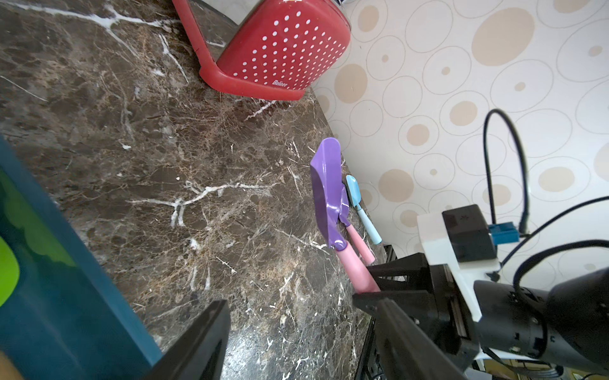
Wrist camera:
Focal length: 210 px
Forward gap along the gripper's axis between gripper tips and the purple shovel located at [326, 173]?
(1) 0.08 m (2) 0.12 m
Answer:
(2)
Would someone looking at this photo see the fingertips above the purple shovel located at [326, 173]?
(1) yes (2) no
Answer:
(2)
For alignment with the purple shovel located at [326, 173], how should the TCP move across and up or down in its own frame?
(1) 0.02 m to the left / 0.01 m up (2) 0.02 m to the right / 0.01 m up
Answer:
(2)
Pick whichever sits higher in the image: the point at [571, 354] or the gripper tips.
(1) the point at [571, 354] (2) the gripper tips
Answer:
(2)
